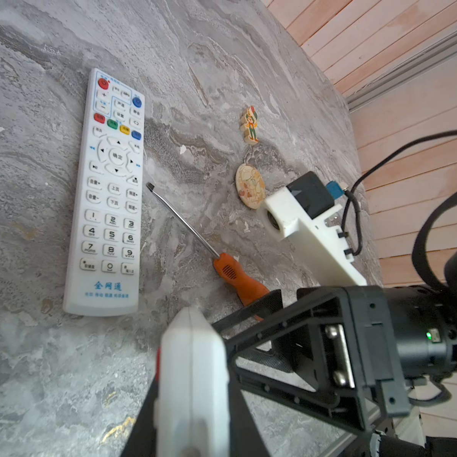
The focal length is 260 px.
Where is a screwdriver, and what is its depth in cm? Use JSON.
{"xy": [248, 288], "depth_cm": 26.3}
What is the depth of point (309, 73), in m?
0.584
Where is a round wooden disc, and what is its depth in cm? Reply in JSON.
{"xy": [248, 179], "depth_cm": 33.1}
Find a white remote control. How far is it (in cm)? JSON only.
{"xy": [101, 286], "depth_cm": 17.0}
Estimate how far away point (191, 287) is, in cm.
24.7
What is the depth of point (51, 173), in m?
0.187
